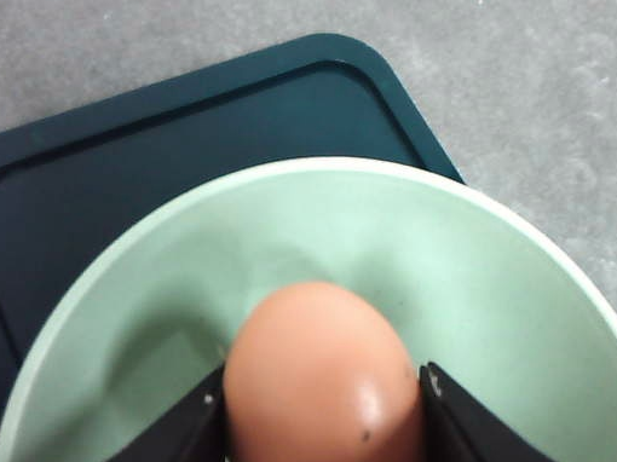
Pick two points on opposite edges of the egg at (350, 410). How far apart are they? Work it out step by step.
Real size ≈ 3.8 cm
Edges: (227, 421), (421, 405)
Size in the image = √((421 - 227)² + (421 - 405)²) = 195 px
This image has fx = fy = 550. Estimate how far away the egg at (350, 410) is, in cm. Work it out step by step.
Depth = focal length · real size / size in the image = 550 · 3.8 / 195 = 10.7 cm
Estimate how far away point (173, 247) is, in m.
0.12
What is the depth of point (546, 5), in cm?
25.5
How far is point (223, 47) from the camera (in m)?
0.21
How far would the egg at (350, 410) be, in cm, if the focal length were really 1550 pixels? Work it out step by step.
Depth = focal length · real size / size in the image = 1550 · 3.8 / 195 = 30.2 cm
